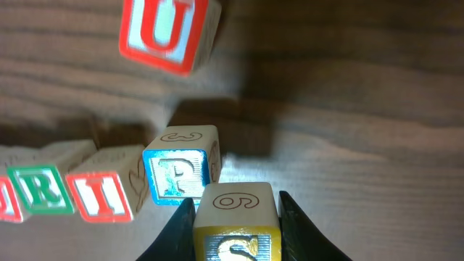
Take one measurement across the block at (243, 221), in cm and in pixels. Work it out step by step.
Actual size ≈ 2.8 cm
Edges: (194, 221), (278, 221)
Size in the image = 278 - 194 = 84 px
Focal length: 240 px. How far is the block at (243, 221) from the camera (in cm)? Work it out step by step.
Depth = focal length · actual size / size in the image = 240 · 2.8 / 84 = 8.0 cm
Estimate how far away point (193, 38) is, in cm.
8.6
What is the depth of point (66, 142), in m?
0.14
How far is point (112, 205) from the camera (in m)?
0.12
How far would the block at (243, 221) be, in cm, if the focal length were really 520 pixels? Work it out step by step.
Depth = focal length · actual size / size in the image = 520 · 2.8 / 84 = 17.3 cm
